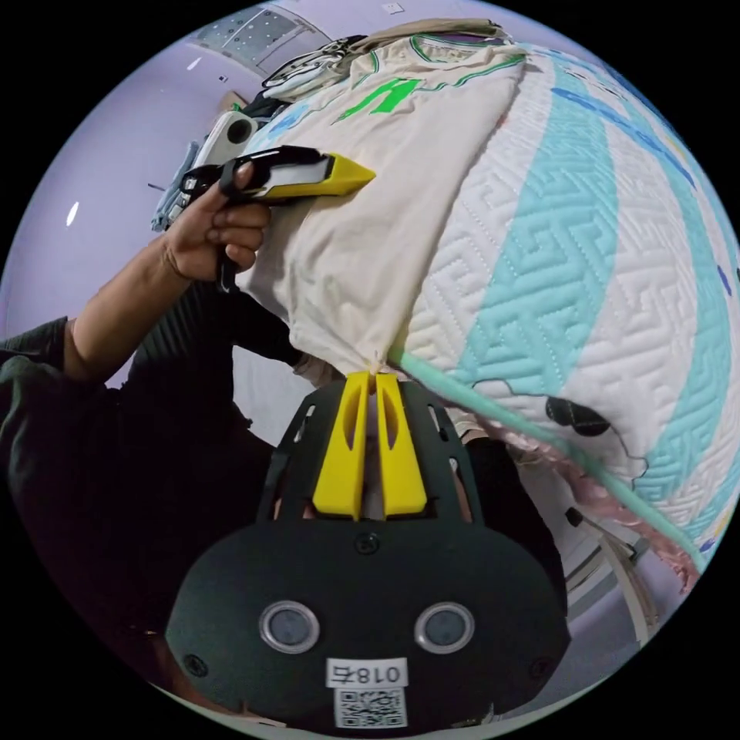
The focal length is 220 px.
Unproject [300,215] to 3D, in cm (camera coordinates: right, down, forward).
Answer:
(-6.6, -15.3, 16.7)

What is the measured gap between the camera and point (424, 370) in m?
0.144

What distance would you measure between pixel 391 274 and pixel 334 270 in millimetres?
50

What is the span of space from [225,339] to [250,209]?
0.306m

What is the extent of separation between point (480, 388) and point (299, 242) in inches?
7.48

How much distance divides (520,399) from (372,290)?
0.380 feet

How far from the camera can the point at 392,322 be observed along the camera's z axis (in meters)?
0.138

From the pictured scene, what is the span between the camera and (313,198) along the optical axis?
0.517 feet

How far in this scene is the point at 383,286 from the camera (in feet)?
0.449

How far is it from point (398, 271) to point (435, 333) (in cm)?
4.6

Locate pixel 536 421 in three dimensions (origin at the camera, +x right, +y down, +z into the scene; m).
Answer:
(0.096, 0.026, 0.101)

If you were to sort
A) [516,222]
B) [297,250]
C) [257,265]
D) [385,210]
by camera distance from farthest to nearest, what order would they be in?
[257,265] → [297,250] → [385,210] → [516,222]

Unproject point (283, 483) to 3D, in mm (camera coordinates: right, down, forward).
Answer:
(-29, 36, 65)

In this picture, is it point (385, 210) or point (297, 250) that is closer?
point (385, 210)

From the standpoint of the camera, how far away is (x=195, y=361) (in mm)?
298

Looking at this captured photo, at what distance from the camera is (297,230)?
17.0 centimetres

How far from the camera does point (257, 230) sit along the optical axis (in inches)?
6.41

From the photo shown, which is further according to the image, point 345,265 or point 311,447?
point 345,265

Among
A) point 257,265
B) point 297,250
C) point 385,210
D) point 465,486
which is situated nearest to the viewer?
point 465,486

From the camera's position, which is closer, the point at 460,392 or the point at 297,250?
the point at 460,392

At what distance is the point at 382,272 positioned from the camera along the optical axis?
0.135m

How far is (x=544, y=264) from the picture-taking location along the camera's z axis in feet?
0.262

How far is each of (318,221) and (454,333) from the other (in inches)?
5.77
